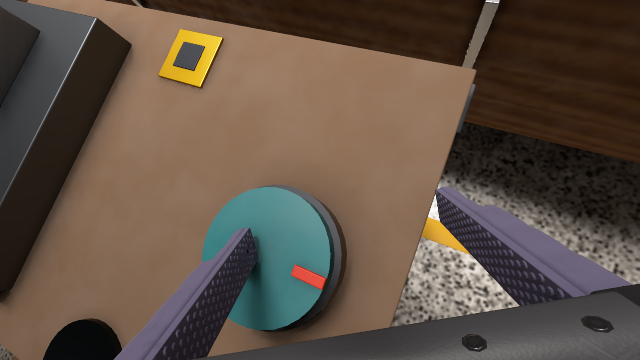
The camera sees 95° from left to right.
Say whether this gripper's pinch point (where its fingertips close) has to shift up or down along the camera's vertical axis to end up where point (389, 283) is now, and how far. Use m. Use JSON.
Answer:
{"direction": "down", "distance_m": 0.048}

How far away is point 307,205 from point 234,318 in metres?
0.10

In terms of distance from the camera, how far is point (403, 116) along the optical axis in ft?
0.82

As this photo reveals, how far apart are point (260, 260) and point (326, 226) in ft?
0.17

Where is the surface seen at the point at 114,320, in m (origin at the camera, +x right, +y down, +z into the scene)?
(-0.193, 0.132, 0.278)

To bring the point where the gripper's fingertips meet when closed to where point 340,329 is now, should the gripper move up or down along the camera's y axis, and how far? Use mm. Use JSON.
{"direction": "down", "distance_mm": 84}

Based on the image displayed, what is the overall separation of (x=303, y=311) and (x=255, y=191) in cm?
9.2

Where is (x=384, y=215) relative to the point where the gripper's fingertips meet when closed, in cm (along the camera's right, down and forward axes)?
(3.6, -0.2, 3.3)

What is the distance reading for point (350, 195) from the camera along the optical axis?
9.77 inches

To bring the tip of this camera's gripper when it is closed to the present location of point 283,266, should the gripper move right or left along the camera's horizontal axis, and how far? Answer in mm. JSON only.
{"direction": "left", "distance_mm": 42}

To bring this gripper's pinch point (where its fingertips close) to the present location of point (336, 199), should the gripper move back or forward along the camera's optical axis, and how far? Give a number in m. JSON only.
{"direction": "forward", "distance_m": 0.045}

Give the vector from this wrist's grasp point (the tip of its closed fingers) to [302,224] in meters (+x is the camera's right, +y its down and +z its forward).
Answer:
(-0.029, 0.001, 0.006)

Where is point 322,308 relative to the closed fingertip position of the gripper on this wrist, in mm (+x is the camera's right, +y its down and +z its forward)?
(-14, 61, 6)

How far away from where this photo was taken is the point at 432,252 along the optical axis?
0.97m

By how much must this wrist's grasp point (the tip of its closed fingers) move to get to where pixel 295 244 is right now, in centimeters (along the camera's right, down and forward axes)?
(-3.3, 1.5, 0.4)

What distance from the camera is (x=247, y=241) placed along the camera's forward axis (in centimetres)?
19.7

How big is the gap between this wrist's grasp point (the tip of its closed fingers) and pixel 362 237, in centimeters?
4.1

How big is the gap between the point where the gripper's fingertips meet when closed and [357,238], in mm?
40

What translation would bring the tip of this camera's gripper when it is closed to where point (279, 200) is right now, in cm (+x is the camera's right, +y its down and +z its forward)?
(-4.6, -1.6, 1.4)

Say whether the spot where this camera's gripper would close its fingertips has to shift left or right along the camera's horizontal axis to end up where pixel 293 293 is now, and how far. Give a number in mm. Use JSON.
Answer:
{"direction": "left", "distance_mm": 34}
